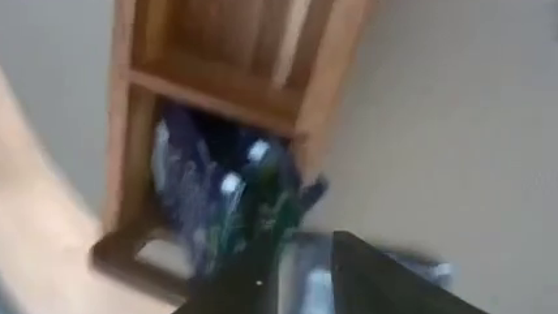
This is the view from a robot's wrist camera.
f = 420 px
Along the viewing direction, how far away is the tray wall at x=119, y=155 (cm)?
It's about 16.4 centimetres away.
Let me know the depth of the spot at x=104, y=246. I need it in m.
It's 0.178 metres away.
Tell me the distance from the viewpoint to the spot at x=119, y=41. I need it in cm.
14.4 centimetres or so.
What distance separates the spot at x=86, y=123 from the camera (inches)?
Roughly 8.8 inches.
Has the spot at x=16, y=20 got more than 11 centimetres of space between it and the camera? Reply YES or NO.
YES
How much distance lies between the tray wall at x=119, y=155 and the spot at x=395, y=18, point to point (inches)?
Approximately 4.7 inches.
